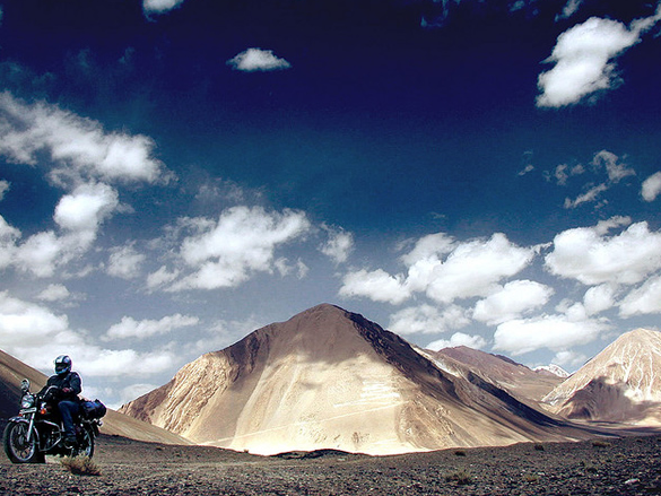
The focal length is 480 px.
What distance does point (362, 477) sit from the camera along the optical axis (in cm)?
1247

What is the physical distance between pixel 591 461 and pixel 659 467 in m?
4.30

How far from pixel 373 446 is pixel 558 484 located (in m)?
71.3

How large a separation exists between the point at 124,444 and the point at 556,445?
3012 cm

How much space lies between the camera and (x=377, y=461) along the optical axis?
76.2 feet

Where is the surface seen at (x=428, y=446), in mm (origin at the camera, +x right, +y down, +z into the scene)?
(15315, 30958, 74972)

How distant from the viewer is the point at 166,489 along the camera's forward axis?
8.20 meters

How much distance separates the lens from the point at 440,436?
259 feet

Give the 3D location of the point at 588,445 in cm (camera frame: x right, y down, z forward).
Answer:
(1246, 956, 2331)

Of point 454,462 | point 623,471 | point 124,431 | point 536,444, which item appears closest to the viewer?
point 623,471

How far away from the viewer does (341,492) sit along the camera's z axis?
9.18m

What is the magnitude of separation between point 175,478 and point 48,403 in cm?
299

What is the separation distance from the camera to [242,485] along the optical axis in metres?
9.57

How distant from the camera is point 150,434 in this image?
60.3 metres

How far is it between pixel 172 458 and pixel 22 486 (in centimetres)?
2499

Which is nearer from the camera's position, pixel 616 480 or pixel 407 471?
pixel 616 480

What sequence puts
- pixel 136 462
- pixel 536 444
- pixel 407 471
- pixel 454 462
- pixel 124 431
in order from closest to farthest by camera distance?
pixel 407 471, pixel 454 462, pixel 136 462, pixel 536 444, pixel 124 431

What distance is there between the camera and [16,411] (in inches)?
1681

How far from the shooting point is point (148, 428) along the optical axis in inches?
2496

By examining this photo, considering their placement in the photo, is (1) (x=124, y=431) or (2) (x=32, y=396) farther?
(1) (x=124, y=431)

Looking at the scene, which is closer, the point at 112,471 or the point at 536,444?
the point at 112,471

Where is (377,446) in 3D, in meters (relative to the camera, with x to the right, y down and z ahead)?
(7.44, 31.14, 75.38)

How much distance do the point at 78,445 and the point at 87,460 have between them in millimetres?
478
